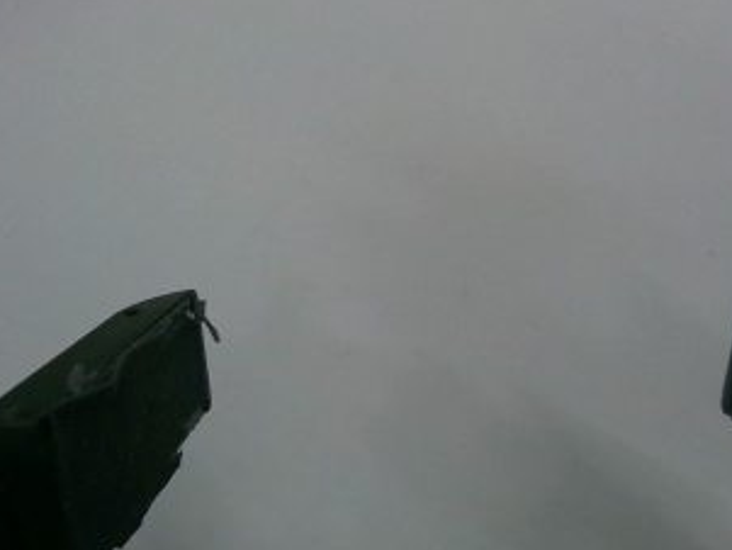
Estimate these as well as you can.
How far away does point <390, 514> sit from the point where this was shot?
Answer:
4.9in.
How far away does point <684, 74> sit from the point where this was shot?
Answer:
7.3in.
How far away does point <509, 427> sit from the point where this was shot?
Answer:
5.2in.
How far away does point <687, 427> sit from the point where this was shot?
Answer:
4.9in.
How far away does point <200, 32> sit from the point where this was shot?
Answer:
9.2in.
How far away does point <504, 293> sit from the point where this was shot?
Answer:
6.0in.
